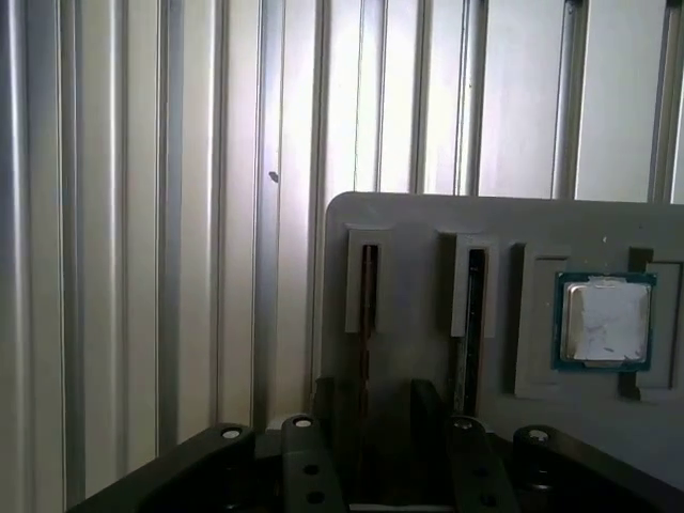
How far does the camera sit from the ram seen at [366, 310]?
around 0.157 m

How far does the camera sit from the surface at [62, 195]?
around 0.170 m

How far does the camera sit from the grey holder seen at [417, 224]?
around 0.163 m

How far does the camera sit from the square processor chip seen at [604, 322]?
around 0.154 m

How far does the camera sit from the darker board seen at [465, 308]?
around 0.148 m

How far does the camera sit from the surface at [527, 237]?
around 0.162 m

